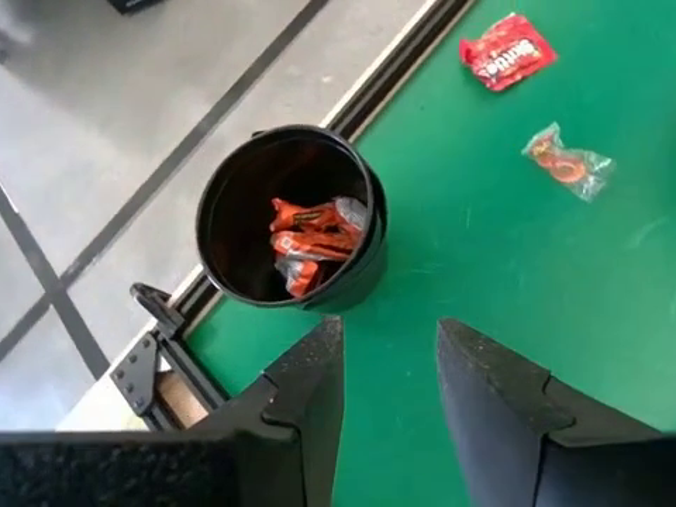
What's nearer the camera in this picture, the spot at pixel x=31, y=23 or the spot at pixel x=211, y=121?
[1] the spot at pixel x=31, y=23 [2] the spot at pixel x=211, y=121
2
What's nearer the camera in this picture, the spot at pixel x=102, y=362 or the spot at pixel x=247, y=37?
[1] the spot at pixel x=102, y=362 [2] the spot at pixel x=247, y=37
1
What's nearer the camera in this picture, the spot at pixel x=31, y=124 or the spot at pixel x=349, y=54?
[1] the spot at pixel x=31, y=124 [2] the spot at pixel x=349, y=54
2
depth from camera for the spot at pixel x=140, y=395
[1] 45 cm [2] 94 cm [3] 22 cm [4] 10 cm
1
